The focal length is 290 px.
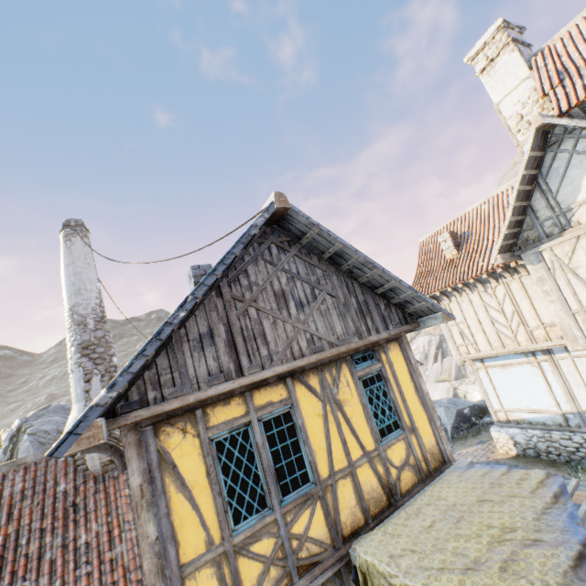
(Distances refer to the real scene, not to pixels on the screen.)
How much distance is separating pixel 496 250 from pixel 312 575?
9.17 metres

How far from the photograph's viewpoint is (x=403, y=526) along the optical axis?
459 cm

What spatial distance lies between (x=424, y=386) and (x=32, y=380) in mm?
97853

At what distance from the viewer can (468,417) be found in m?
15.5

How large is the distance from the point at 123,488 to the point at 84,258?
636cm

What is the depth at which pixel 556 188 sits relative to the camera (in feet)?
26.3

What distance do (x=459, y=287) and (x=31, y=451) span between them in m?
18.2

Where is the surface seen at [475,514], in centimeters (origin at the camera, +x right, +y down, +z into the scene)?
(272, 329, 436)

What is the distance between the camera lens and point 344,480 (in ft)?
16.6

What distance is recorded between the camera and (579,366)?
9508mm

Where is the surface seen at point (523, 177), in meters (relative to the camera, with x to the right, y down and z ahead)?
(6.32, -3.18, 8.04)

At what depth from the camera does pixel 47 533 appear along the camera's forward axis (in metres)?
5.95

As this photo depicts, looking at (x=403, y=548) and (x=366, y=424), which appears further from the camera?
(x=366, y=424)

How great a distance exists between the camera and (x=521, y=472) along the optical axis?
197 inches

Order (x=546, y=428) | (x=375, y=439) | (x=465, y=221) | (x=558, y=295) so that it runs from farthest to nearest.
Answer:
(x=465, y=221) > (x=546, y=428) > (x=558, y=295) > (x=375, y=439)

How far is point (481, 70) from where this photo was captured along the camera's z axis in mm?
10719

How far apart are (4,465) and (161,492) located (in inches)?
232

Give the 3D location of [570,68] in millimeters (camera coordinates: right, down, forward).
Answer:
(7580, -6132, 7992)

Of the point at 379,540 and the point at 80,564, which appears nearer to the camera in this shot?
the point at 379,540

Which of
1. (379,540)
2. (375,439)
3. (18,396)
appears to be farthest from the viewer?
(18,396)

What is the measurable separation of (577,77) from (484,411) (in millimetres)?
14975

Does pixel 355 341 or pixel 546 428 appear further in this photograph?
pixel 546 428

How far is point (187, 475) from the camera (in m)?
4.04
